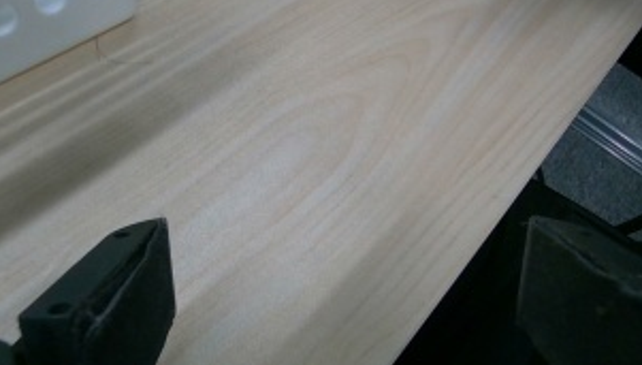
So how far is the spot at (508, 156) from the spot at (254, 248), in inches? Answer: roughly 3.8 in
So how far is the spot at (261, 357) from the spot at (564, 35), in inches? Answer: roughly 7.4 in
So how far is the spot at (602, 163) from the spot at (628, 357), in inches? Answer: roughly 45.8 in
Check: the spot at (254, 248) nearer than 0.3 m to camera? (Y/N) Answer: Y
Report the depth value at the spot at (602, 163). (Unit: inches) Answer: Roughly 41.9 in.
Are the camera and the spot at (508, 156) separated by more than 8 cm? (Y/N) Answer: Y
